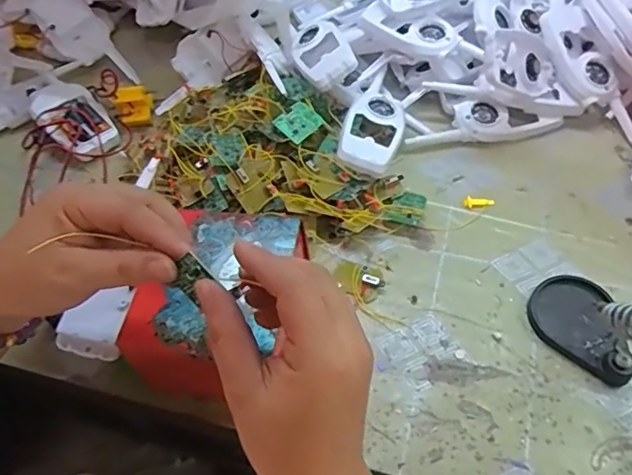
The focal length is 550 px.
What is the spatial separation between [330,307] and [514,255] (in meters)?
0.297

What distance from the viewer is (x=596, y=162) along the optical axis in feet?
1.782

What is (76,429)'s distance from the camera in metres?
0.533

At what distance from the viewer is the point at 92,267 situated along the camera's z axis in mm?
281

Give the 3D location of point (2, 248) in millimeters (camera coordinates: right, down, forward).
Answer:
(-166, 6, 293)

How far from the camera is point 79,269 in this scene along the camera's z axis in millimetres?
281

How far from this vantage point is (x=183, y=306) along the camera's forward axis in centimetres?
37.7

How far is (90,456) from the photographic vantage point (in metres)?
0.538

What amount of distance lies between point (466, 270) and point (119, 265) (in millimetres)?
310

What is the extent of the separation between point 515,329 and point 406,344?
0.090 meters

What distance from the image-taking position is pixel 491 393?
0.417 metres

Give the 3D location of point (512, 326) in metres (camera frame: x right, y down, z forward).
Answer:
(0.160, 0.072, 0.449)

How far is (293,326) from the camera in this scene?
0.782ft

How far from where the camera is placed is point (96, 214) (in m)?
0.286

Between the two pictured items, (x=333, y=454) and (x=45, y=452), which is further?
(x=45, y=452)

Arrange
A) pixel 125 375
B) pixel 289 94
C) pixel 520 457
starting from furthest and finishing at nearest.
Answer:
pixel 289 94
pixel 125 375
pixel 520 457

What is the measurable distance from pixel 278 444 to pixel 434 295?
0.259m

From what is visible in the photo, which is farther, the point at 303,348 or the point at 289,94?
the point at 289,94

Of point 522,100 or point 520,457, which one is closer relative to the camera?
point 520,457

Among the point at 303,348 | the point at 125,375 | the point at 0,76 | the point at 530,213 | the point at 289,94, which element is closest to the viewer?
the point at 303,348

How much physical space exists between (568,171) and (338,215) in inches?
9.16

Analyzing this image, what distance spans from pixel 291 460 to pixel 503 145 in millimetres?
421

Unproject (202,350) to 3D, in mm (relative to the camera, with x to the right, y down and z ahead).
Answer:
(-74, 74, 361)
